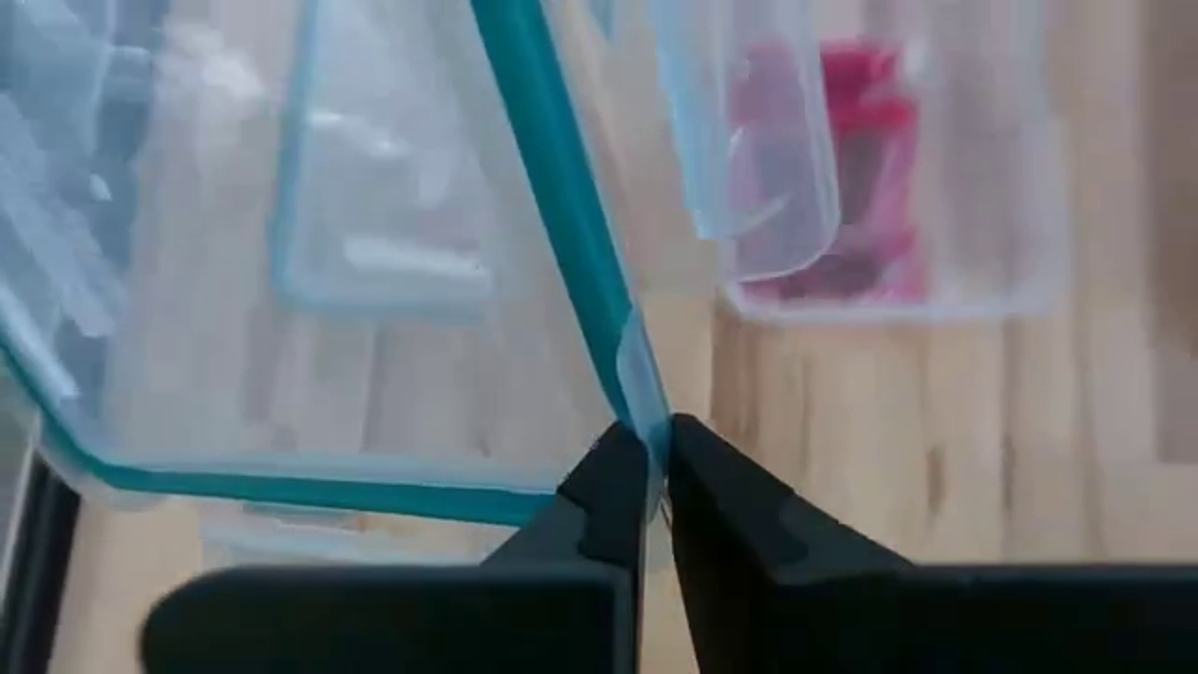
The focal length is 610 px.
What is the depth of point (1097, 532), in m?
0.351
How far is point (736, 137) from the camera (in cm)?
40.3
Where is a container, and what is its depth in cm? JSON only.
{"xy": [863, 118], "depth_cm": 39.9}
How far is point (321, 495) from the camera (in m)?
0.167
